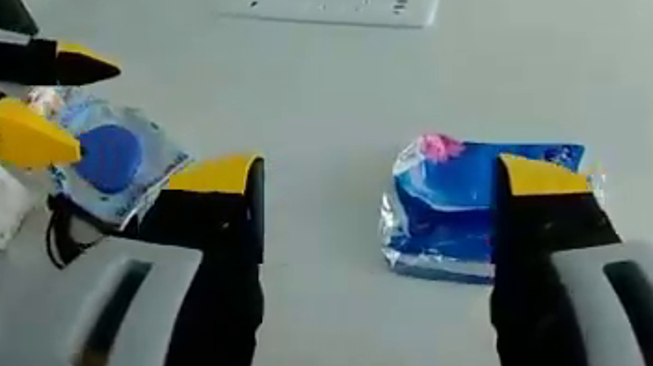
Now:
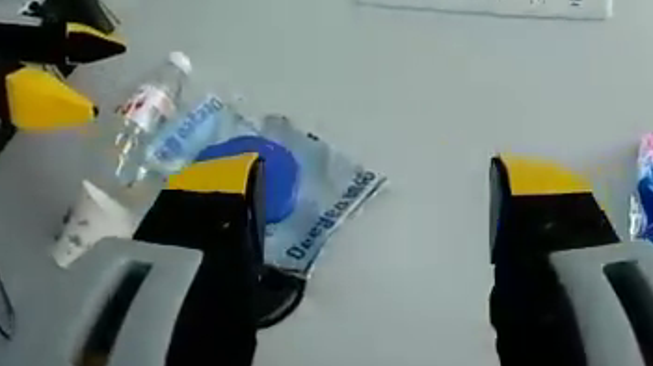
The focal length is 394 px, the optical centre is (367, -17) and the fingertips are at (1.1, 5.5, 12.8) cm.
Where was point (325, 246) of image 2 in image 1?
[138, 208]
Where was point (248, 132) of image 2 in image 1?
[109, 122]
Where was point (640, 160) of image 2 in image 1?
[400, 162]
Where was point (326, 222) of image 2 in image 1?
[144, 190]
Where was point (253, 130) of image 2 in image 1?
[114, 120]
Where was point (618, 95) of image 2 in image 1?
[417, 99]
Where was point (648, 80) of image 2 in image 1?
[452, 86]
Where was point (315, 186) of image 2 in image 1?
[149, 166]
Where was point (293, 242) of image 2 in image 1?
[121, 206]
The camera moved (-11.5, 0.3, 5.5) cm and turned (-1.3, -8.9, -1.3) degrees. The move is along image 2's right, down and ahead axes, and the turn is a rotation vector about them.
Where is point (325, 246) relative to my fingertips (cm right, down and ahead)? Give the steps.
Match in image 1: (138, 208)
Lens distortion: too large to triangulate
Depth by eye ≈ 19.9 cm
Right of the camera ≈ -2.6 cm
Down from the camera ≈ 16.0 cm
From the fingertips = (right, down, depth) − fingertips = (-2.6, 16.0, 19.9) − (1.1, 5.5, 12.8) = (-3.7, 10.5, 7.1) cm
Between the fingers? no
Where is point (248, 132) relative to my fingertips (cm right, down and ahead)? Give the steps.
Match in image 1: (109, 122)
Lens distortion: too large to triangulate
Depth by eye ≈ 32.9 cm
Right of the camera ≈ -10.9 cm
Down from the camera ≈ 13.7 cm
From the fingertips = (right, down, depth) − fingertips = (-10.9, 13.7, 32.9) − (1.1, 5.5, 12.8) = (-12.0, 8.2, 20.1) cm
Between the fingers? no
